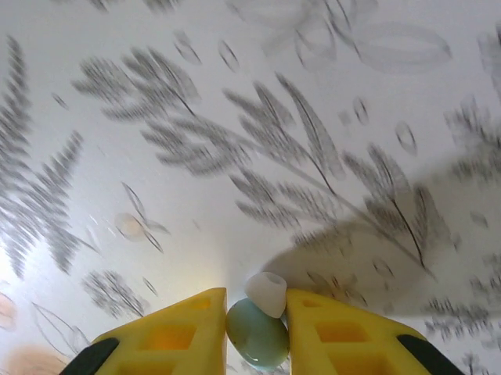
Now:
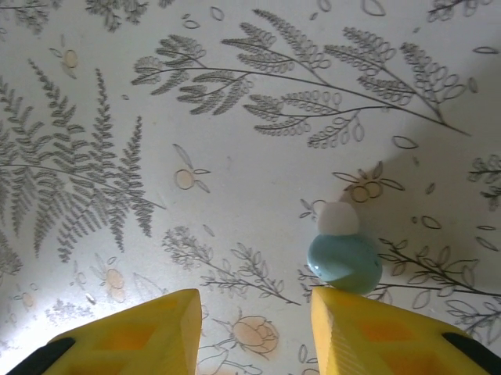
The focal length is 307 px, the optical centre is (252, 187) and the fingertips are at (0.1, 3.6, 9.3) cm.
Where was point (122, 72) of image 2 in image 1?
[60, 62]
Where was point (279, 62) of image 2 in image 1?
[288, 146]
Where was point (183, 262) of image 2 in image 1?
[109, 308]
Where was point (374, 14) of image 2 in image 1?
[407, 149]
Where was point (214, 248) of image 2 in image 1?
[152, 304]
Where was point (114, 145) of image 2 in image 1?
[29, 154]
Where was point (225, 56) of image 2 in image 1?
[224, 112]
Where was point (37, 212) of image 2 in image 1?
out of view
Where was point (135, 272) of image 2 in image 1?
[36, 303]
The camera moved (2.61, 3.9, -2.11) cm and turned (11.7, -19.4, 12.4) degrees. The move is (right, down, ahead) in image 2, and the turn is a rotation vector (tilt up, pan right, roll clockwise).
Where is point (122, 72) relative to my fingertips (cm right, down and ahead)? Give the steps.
Match in image 1: (60, 62)
Lens distortion: small
With the camera's turn undone = (60, 62) rotated by (-11.7, 19.4, -12.4) degrees = (176, 168)
Disparity in y = 168 - 72 = 96 px
Pixels from centre = 168 - 187 = -19 px
Depth = (focal length × move down - pixels from centre × move ahead) / disparity = (307 × 3.9 - (-19) × (-2.11)) / 96 = (1197.3 - 40.09) / 96 = 1157.21 / 96 = 12.1 cm
Right of the camera = (x - centre x) × depth / focal length = (122 - 252) × 12.1 / 307 = -5.1 cm
Down from the camera = (y - centre y) × depth / focal length = (72 - 187) × 12.1 / 307 = -4.5 cm
Offset = (right, down, depth) - fingertips = (-5.1, -4.5, 12.1) - (0.1, 3.6, 9.3) = (-5.2, -8.1, 2.8) cm
Is that point where the fingertips would close? no
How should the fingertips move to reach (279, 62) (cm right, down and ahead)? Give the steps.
Match in image 1: (288, 146)
Lens distortion: small
With the camera's turn undone = (288, 146) rotated by (-11.7, 19.4, -12.4) degrees = (397, 189)
Disparity in y = 189 - 62 = 127 px
Pixels from centre = 189 - 187 = 2 px
Depth = (focal length × move down - pixels from centre × move ahead) / disparity = (307 × 3.9 - 2 × (-2.11)) / 127 = (1197.3 - (-4.22)) / 127 = 1201.52 / 127 = 9.5 cm
Right of the camera = (x - centre x) × depth / focal length = (279 - 252) × 9.5 / 307 = 0.8 cm
Down from the camera = (y - centre y) × depth / focal length = (62 - 187) × 9.5 / 307 = -3.9 cm
Offset = (right, down, depth) - fingertips = (0.8, -3.9, 9.5) - (0.1, 3.6, 9.3) = (0.7, -7.5, 0.2) cm
Is that point where the fingertips would close? no
